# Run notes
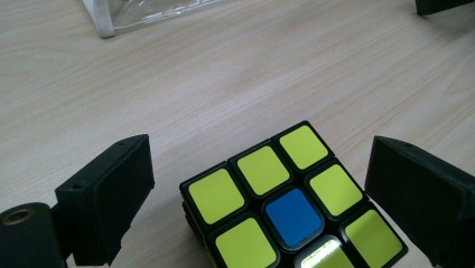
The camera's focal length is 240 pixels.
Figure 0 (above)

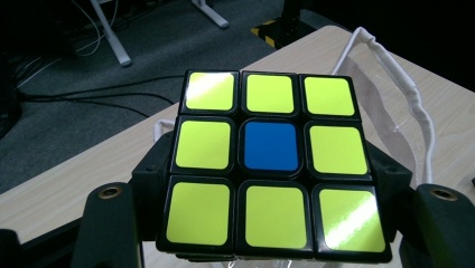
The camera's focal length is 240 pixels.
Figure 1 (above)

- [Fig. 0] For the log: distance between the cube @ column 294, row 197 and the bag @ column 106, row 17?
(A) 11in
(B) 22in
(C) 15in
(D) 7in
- (D) 7in
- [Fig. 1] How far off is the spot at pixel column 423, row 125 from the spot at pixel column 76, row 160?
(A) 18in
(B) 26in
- (A) 18in
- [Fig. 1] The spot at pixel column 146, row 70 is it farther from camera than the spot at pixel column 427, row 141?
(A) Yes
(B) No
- (A) Yes
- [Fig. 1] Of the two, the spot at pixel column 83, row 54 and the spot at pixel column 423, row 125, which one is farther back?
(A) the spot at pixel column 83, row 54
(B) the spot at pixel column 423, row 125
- (A) the spot at pixel column 83, row 54
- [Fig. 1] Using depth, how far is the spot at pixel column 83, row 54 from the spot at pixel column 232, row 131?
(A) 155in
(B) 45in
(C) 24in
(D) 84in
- (D) 84in
